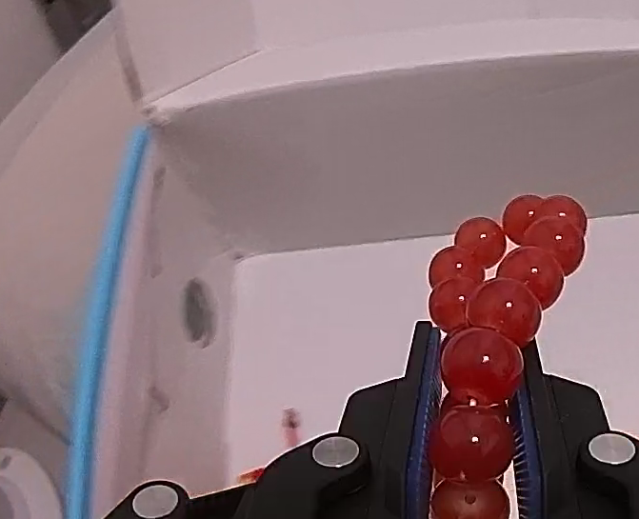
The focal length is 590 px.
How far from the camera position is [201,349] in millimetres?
288

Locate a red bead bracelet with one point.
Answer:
[509, 288]

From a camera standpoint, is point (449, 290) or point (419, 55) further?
point (419, 55)

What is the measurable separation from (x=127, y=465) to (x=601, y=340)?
22.6 centimetres

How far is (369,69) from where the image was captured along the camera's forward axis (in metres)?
0.23

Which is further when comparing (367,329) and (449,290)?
(367,329)

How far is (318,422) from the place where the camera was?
287mm

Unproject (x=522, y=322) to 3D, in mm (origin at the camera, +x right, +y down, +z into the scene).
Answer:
(35, 11, 98)

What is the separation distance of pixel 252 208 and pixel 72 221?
0.17 m

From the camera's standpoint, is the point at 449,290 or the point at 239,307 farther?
the point at 239,307

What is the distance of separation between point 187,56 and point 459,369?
25.8cm

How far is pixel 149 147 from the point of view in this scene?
0.25 m

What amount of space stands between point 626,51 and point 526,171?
8.2cm

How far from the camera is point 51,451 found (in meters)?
0.93

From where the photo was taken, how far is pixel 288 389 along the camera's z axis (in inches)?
11.81

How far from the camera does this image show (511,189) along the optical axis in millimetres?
287

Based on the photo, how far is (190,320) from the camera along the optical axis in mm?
281

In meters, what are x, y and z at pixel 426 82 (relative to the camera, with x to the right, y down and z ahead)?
(0.043, -0.074, 0.234)
